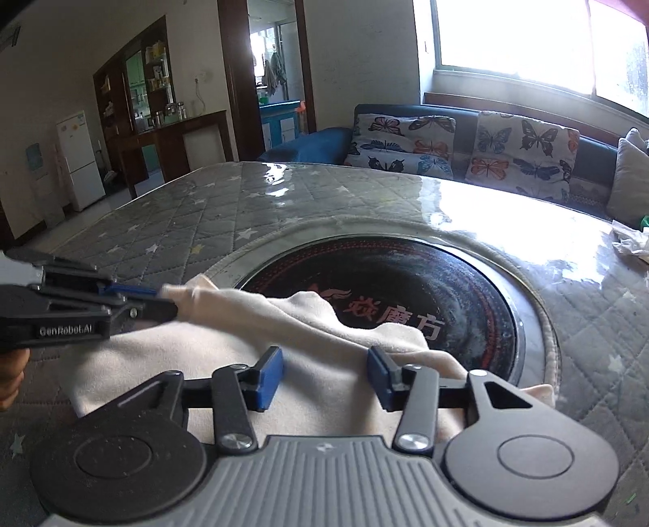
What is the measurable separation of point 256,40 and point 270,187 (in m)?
4.005

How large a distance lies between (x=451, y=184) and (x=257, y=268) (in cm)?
34.2

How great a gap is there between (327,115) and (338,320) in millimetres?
2113

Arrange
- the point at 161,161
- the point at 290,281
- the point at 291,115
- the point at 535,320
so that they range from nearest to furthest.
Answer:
1. the point at 535,320
2. the point at 290,281
3. the point at 161,161
4. the point at 291,115

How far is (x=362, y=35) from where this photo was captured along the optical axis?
147.3cm

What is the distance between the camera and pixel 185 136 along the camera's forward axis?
253.1 centimetres

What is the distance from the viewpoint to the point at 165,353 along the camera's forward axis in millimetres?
144

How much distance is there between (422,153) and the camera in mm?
1502

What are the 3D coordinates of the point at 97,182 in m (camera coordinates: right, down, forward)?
(-3.312, -1.437, 3.296)

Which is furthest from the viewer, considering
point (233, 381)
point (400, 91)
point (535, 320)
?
point (400, 91)

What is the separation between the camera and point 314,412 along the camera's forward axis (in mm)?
132

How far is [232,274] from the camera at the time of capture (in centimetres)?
28.0

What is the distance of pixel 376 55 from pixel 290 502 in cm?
213.4

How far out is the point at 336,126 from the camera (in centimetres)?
194.3

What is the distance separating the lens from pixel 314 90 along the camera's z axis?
1863mm

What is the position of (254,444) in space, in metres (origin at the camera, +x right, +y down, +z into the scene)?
(-0.015, 0.034, 0.055)

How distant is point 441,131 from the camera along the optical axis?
4.750 ft

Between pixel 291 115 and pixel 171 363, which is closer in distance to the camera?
pixel 171 363

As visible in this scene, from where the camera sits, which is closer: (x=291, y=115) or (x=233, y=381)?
(x=233, y=381)

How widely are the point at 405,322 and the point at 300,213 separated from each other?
0.734ft

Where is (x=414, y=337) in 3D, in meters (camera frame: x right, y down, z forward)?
(0.056, 0.036, 0.181)

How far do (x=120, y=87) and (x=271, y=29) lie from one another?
7.591 ft

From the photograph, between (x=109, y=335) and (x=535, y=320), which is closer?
(x=109, y=335)
